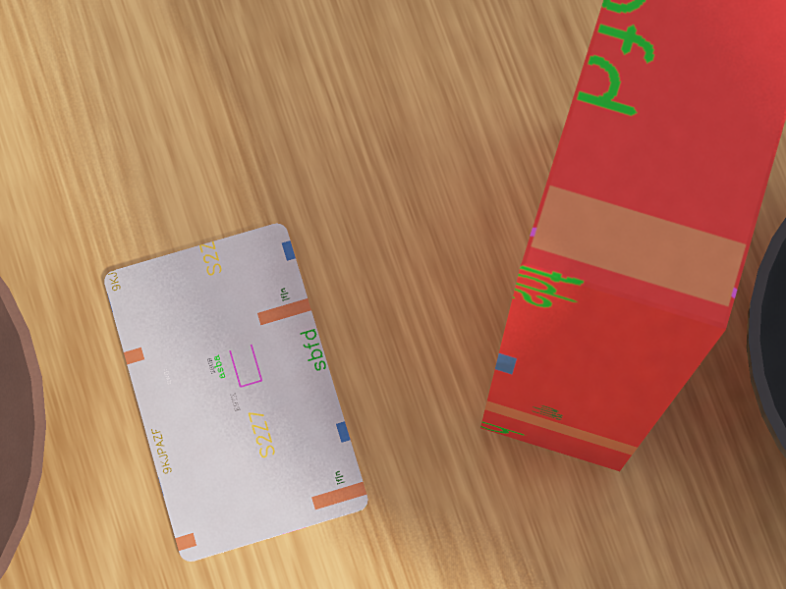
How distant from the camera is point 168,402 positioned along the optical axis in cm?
55.8

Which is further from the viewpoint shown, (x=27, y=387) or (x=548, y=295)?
(x=27, y=387)

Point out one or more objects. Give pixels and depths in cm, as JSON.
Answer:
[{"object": "box", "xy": [642, 223], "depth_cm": 38.0}]

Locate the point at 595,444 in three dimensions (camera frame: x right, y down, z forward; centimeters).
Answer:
(5.4, 4.0, 52.6)

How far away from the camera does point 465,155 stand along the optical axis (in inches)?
22.68

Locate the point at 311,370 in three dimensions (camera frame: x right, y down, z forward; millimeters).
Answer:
(-23, 21, 560)

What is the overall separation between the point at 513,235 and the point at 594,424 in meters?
0.087

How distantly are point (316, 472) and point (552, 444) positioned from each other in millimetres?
66

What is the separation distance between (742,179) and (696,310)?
0.028 m

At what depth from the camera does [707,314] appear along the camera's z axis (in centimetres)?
37.6

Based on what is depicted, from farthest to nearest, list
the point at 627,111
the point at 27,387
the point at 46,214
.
the point at 46,214
the point at 27,387
the point at 627,111

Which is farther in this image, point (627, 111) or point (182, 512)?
point (182, 512)

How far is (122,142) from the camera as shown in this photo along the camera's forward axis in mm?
577

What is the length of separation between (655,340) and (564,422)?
0.373 ft

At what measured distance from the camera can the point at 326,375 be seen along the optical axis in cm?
56.0

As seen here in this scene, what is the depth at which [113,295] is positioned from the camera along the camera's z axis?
1.855 ft

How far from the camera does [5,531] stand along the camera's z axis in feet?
1.725

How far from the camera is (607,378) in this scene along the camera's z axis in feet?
1.467
